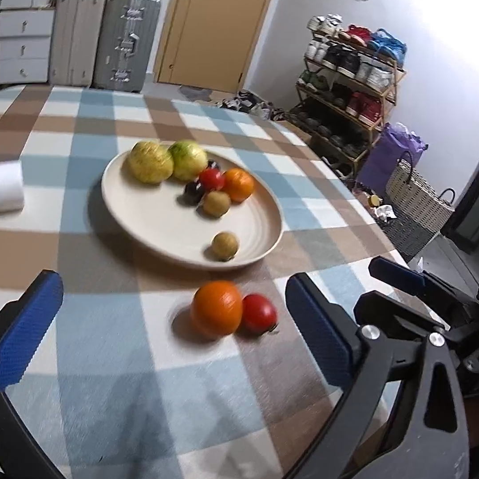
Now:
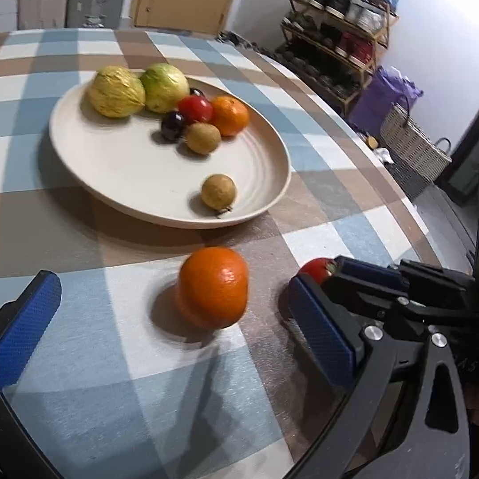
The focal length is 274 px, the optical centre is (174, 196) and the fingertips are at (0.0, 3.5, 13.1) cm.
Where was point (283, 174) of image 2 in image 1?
[277, 232]
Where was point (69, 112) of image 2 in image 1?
[114, 176]
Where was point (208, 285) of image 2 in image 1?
[214, 302]
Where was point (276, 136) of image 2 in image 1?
[274, 202]
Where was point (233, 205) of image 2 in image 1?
[236, 254]
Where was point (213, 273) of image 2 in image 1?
[217, 297]
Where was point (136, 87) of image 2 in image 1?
[167, 160]
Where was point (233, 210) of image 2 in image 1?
[236, 257]
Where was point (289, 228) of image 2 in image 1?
[280, 274]
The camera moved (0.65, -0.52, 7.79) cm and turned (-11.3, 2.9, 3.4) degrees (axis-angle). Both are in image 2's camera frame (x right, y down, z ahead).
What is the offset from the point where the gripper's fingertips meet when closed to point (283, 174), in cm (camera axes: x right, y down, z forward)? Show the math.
In image 1: (277, 232)
Lens distortion: too large to triangulate
Depth by eye ~ 24.7 cm
Right of the camera ~ 10.5 cm
Down from the camera ~ -2.1 cm
Offset = (right, down, depth) - fingertips = (10.5, -2.1, 24.7) - (0.0, 3.5, 13.1) = (10.5, -5.6, 11.6) cm
If I closed now, would that point be between the fingertips? no
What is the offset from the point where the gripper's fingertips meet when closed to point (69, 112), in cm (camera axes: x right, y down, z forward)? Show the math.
In image 1: (114, 176)
Lens distortion: too large to triangulate
Depth by eye ~ 24.7 cm
Right of the camera ~ -10.2 cm
Down from the camera ~ -8.2 cm
Offset = (right, down, depth) - fingertips = (-10.2, -8.2, 24.7) - (0.0, 3.5, 13.1) = (-10.2, -11.7, 11.6) cm
If I closed now, would that point be between the fingertips? no
